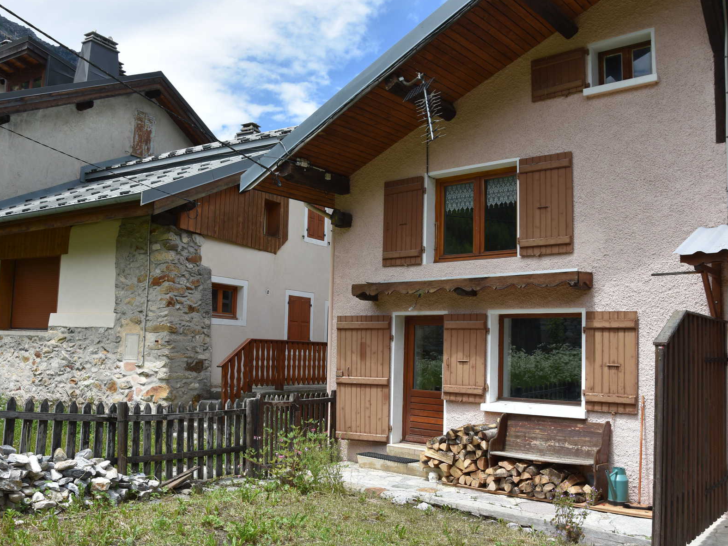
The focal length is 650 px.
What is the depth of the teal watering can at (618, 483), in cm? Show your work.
Endpoints: (617, 466), (617, 505)
Physical size ≈ 38.5 cm
Apparent size = 505 - 466 = 39 px
Depth = focal length * physical size / apparent size = 650 * 38.5 / 39 = 641.7 cm
